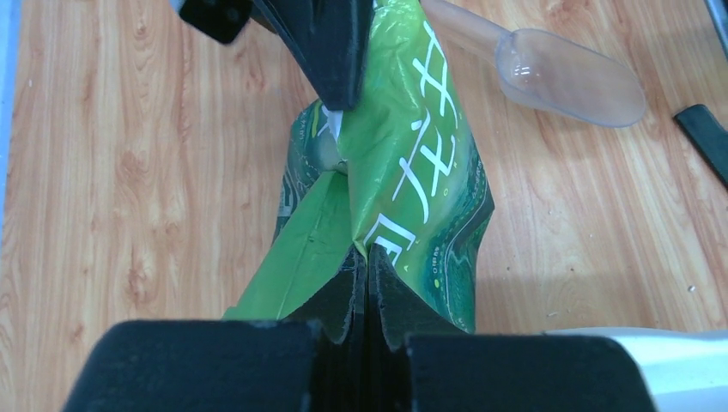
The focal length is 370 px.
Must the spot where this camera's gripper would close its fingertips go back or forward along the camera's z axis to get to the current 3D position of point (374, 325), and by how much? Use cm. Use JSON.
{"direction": "back", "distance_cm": 7.4}

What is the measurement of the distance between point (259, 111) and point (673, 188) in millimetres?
375

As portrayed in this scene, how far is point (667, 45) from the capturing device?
13.00 inches

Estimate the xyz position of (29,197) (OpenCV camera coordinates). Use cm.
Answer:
(-35.2, -1.2, 37.9)

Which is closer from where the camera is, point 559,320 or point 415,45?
point 415,45

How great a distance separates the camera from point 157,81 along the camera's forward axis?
0.389 m

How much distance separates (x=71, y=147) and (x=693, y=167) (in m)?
0.589

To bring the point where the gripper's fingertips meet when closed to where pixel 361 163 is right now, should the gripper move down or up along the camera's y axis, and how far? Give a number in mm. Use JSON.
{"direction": "up", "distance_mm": 36}

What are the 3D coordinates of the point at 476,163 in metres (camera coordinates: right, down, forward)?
(0.060, -0.026, 0.211)

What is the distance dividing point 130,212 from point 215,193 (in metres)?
0.089

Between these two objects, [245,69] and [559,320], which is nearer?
[559,320]

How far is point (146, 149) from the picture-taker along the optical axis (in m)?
0.373

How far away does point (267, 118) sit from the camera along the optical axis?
36.4cm

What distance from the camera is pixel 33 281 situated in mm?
358

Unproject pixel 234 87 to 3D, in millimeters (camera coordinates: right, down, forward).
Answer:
(-138, -124, 376)

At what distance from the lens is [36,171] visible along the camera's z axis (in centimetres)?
38.4

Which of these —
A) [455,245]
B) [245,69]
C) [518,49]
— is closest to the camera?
[455,245]

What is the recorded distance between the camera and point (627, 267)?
0.973ft

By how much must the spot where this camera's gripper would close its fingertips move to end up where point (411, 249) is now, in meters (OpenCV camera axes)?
(0.019, 0.000, 0.014)

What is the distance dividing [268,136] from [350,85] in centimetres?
24.0

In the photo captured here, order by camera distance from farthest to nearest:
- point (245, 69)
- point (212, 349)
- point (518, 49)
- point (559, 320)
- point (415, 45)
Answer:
point (245, 69)
point (518, 49)
point (559, 320)
point (415, 45)
point (212, 349)

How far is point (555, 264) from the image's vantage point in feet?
0.997

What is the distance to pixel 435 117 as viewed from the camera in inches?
6.37

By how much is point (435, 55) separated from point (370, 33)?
0.035m

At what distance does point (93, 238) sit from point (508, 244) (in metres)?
0.391

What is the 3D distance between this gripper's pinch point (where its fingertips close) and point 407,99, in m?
0.064

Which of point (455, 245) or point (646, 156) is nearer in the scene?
point (455, 245)
